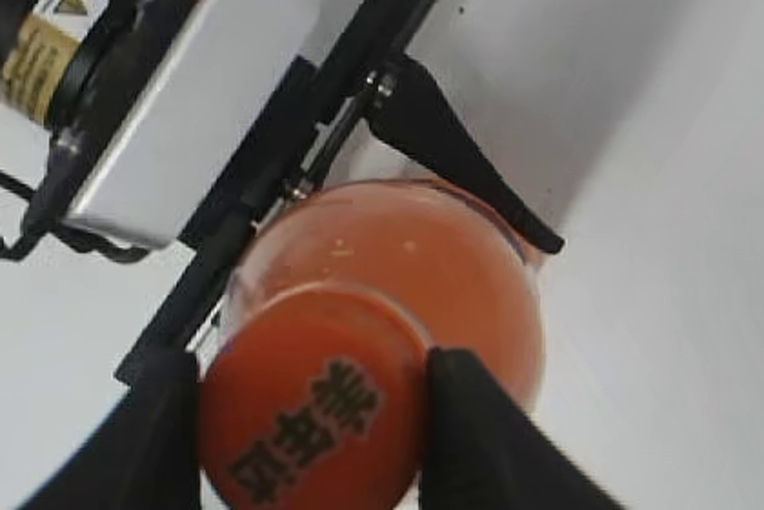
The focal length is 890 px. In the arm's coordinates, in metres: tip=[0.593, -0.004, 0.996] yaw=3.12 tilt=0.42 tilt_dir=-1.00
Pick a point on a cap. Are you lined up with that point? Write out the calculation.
Cap: pixel (311, 436)
Going straight down, the gripper lands at: (315, 423)
Offset right in the picture: about 0.001 m
Offset up in the picture: about 0.000 m
Picture right, in the arm's axes = (cos(yaw), sin(yaw)) = (cos(3.12), sin(3.12)) = (-1.000, 0.022)
Picture up, in the arm's axes = (-sin(yaw), cos(yaw)) = (-0.022, -1.000)
Move = offset right * picture right + offset up * picture up = 0.001 * (-1.000, 0.022) + 0.000 * (-0.022, -1.000) = (-0.001, 0.000) m
New position = tip + move = (0.593, -0.004) + (-0.001, 0.000) = (0.592, -0.004) m
Length of the move = sqrt((-0.001)^2 + 0.000^2) = 0.001 m
Lined up (within 0.02 m)? 0.001 < 0.02, so yes
